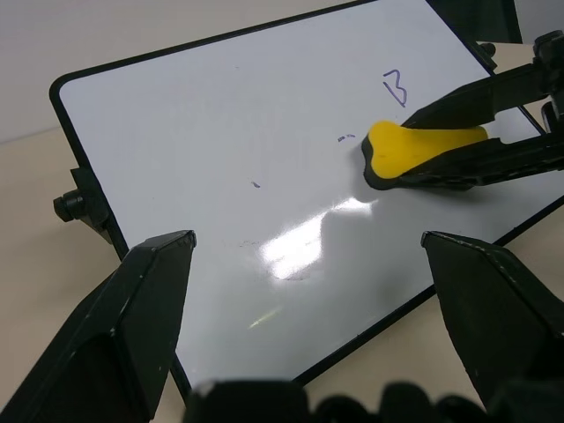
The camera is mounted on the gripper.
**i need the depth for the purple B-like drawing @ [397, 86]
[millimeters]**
Depth: 236 mm.

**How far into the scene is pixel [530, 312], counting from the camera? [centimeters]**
That's 6.4 cm.

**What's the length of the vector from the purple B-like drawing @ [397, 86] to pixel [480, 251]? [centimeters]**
Looks like 18.8 cm.

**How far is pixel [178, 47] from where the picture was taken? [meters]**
Close to 0.210 m.

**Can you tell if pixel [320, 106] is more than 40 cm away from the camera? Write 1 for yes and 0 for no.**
0

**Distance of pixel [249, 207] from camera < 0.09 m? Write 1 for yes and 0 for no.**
0

